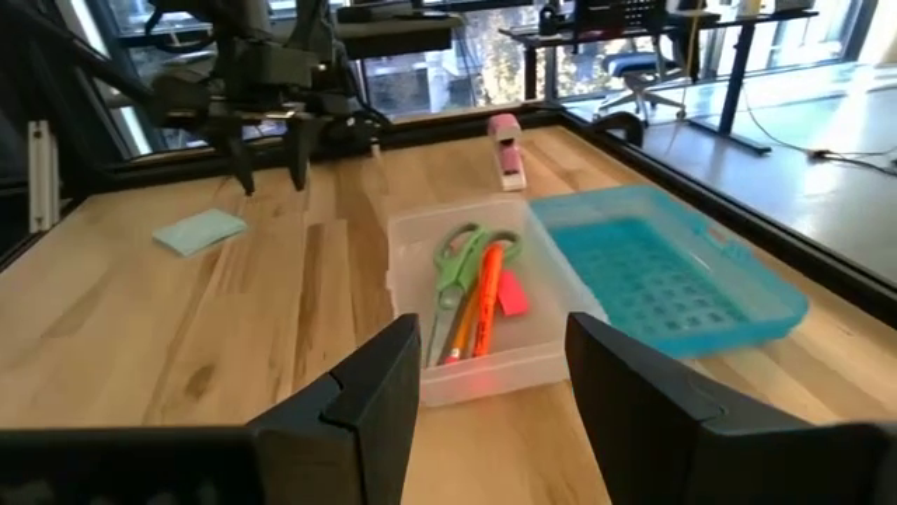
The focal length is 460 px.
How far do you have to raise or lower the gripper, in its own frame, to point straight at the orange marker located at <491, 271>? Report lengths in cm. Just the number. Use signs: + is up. -8.3
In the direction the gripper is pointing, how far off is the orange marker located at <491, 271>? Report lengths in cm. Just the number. 23.8
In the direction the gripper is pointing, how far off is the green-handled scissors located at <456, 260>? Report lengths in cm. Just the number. 26.7
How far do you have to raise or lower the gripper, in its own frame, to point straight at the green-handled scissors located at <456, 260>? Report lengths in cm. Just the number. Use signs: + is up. -8.5
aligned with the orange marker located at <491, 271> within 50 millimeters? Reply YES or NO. NO
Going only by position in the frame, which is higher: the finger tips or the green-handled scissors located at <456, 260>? the green-handled scissors located at <456, 260>
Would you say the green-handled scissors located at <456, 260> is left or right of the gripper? left
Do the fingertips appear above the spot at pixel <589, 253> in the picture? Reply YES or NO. NO
